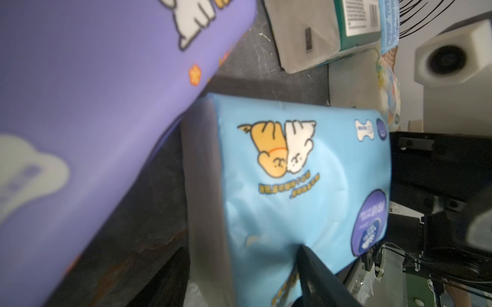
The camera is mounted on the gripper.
Q: Figure out whether the light blue tissue pack located at x=287, y=166 lies left or right of the hand.
A: Should be right.
